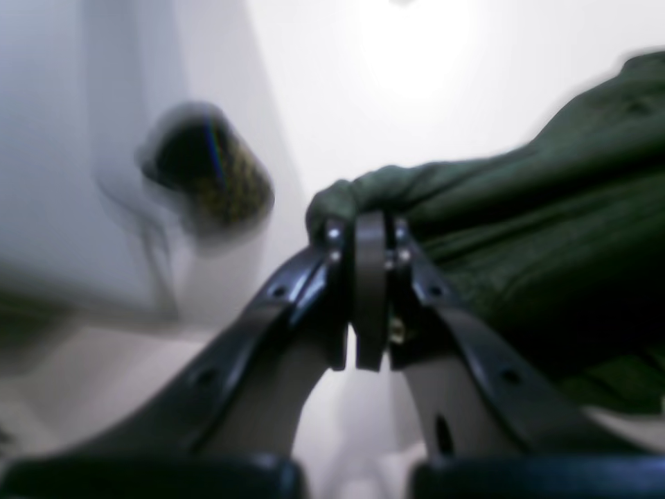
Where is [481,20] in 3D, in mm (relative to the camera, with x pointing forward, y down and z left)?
(411, -257, -167)

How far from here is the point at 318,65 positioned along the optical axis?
18.59 inches

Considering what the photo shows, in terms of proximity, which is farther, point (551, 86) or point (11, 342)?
point (11, 342)

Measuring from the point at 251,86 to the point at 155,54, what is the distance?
17.7 cm

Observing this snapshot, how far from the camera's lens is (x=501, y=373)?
0.060 m

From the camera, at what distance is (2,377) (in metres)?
0.475

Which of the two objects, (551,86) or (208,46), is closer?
(551,86)

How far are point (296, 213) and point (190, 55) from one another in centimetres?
32.1

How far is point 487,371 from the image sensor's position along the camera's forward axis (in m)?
0.061

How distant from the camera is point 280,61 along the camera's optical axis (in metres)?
0.495

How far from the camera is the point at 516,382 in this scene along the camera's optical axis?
0.195ft

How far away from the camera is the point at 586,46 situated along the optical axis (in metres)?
0.357

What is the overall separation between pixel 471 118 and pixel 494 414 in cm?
38.0

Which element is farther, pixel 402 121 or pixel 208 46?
pixel 208 46

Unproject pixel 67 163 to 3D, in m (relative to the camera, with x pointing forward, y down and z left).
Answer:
(0.346, -0.074, 0.229)

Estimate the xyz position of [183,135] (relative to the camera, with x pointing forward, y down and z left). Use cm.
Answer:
(35.6, -10.4, 13.4)

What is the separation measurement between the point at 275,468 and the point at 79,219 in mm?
368

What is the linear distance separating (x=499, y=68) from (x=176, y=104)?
0.412 metres

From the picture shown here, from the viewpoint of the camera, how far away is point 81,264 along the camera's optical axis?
0.327 meters

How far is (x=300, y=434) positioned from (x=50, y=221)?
0.890 ft

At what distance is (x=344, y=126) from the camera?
0.431 meters
